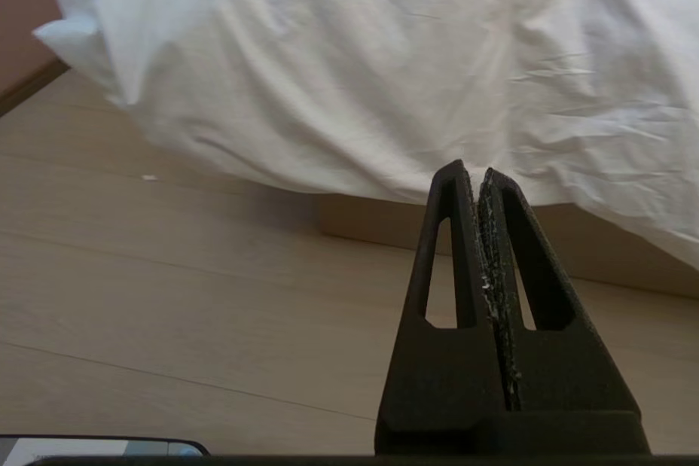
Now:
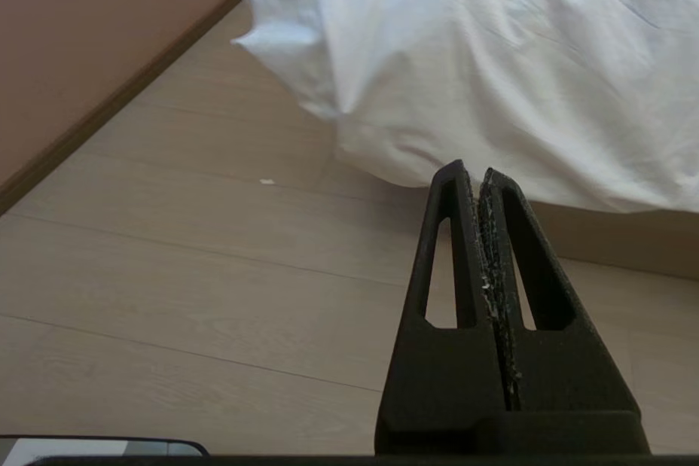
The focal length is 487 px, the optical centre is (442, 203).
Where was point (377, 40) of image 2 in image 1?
[149, 30]
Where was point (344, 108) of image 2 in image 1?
[130, 99]
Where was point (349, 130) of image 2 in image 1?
[145, 122]
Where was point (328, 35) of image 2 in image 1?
[104, 25]
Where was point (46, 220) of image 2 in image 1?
out of view
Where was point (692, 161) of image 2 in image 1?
[475, 151]
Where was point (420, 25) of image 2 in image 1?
[185, 14]
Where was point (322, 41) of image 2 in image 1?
[99, 31]
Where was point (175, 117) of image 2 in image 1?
[75, 114]
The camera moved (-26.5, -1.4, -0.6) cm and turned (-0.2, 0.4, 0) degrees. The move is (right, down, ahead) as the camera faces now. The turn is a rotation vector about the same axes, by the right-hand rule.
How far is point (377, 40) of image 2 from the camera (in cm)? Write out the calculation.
Match in image 1: (149, 30)
Lens distortion: small
With the camera's turn undone = (149, 30) rotated by (0.2, -0.4, 0) degrees = (144, 27)
Disparity in x = 144 - 377 = -233 px
Pixels from centre = 144 - 442 = -298 px
Depth = (focal length * move right - pixels from centre * move ahead) / disparity = (487 * (-26.5) - (-298) * (-0.6)) / (-233) = (-12905.5 - 178.8) / (-233) = -13084.3 / (-233) = 56.2 cm
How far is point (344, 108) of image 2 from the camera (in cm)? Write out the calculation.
Match in image 1: (130, 99)
Lens distortion: small
With the camera's turn undone = (130, 99) rotated by (0.2, -0.4, 0) degrees = (125, 97)
Disparity in x = 125 - 344 = -219 px
Pixels from centre = 125 - 442 = -317 px
Depth = (focal length * move right - pixels from centre * move ahead) / disparity = (487 * (-26.5) - (-317) * (-0.6)) / (-219) = (-12905.5 - 190.2) / (-219) = -13095.7 / (-219) = 59.8 cm
